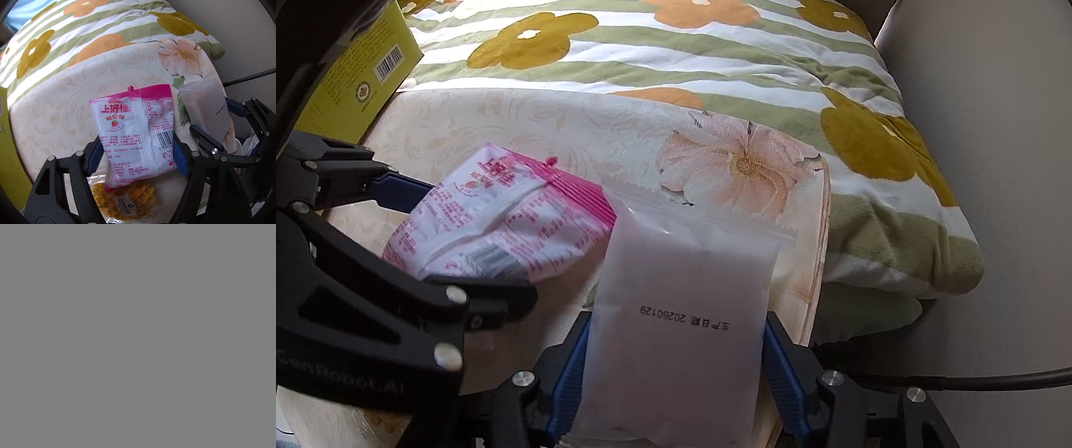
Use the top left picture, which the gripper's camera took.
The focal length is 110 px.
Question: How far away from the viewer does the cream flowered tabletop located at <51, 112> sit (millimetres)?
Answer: 112

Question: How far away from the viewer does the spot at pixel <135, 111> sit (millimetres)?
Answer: 107

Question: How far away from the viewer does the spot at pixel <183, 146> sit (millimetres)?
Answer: 85

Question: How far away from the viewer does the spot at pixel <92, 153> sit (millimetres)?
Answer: 76

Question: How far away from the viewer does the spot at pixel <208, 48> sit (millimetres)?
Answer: 307

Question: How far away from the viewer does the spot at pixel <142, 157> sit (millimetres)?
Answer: 87

